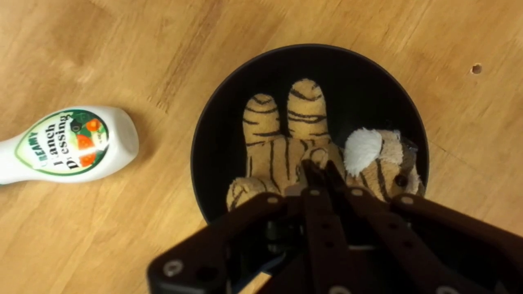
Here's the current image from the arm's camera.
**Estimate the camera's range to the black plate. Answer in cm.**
22.7 centimetres

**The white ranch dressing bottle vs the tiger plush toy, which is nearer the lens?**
the tiger plush toy

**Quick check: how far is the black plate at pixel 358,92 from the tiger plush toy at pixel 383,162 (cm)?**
8.1 centimetres

